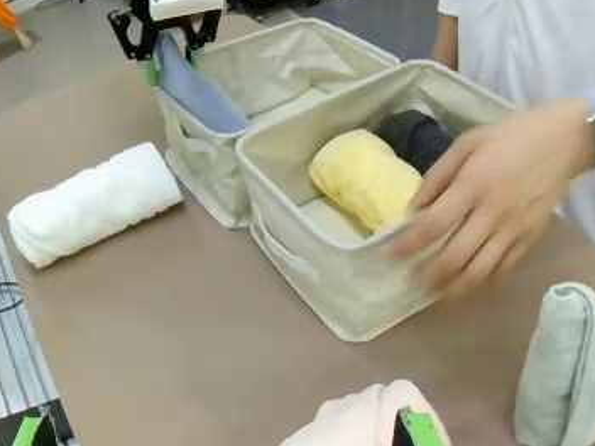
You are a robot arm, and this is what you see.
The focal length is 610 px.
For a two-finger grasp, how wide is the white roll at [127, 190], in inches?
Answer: I'd put it at 3.4 in.
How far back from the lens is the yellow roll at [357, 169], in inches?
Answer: That's 25.8 in.
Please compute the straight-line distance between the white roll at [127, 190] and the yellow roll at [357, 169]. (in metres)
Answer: 0.279 m
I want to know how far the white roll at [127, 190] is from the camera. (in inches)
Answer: 29.2 in from the camera.
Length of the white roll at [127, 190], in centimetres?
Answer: Somewhere around 21.0 cm.
